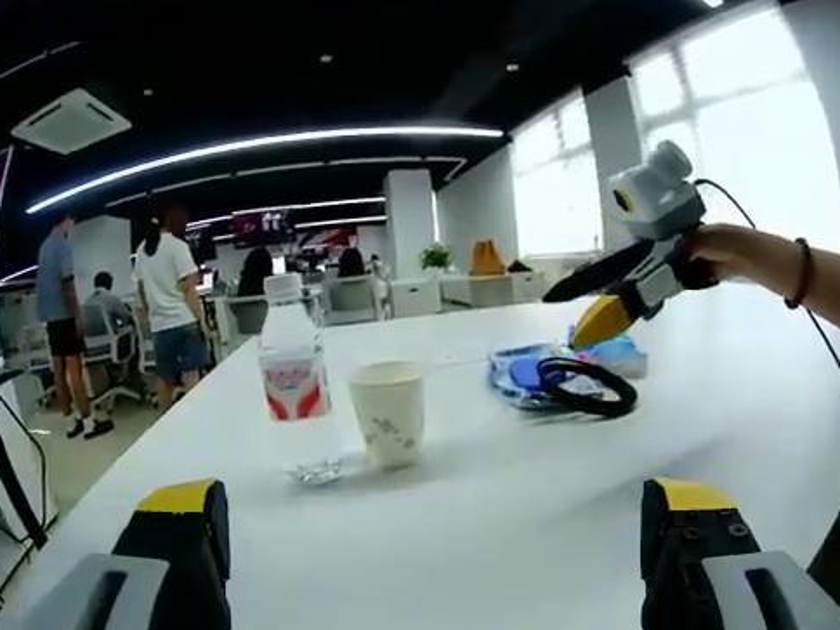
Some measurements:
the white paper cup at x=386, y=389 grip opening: 5.6 cm
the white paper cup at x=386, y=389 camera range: 29.6 cm
